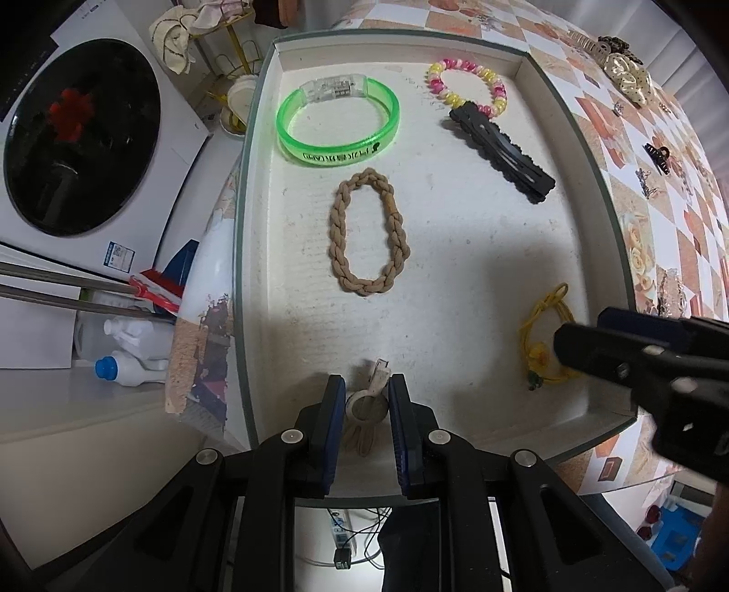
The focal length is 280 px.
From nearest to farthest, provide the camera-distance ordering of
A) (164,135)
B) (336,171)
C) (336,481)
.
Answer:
1. (336,481)
2. (336,171)
3. (164,135)

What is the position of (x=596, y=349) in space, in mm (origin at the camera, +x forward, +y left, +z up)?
(80, -87, -15)

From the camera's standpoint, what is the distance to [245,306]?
0.369ft

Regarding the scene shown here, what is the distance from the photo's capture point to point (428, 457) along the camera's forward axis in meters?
0.07

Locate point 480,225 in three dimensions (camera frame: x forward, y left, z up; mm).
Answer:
(142, -62, 47)

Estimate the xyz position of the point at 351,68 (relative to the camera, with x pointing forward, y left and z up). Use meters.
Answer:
(0.157, 0.013, 0.187)

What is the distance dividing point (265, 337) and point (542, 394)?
15.5 centimetres

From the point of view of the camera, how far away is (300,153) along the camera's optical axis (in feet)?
0.45

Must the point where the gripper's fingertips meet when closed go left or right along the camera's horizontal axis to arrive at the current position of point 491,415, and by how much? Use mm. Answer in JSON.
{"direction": "right", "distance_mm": 67}

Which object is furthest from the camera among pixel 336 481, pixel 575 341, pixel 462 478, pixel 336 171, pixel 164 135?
pixel 164 135

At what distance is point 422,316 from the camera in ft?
0.45

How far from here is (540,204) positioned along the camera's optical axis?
0.475 ft

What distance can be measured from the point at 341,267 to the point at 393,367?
5.6 centimetres

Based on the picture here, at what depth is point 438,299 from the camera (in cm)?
13.8

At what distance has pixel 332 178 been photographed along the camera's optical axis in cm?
14.5

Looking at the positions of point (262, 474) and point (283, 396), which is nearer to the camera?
point (262, 474)

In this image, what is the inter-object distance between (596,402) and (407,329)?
0.14 meters

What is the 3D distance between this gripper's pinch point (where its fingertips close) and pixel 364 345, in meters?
0.02

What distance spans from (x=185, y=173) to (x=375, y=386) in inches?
38.51

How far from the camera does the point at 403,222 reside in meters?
0.14

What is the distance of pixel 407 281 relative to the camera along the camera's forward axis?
0.14 m

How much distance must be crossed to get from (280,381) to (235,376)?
3.0 cm

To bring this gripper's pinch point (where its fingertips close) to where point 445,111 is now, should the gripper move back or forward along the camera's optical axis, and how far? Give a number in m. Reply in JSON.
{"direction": "forward", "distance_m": 0.020}

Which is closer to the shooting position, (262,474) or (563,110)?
(262,474)

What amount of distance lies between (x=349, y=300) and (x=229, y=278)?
0.235 feet

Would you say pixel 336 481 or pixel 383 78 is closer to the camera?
pixel 336 481

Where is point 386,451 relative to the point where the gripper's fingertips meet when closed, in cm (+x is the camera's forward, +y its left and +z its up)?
(0.2, -1.0, -3.8)
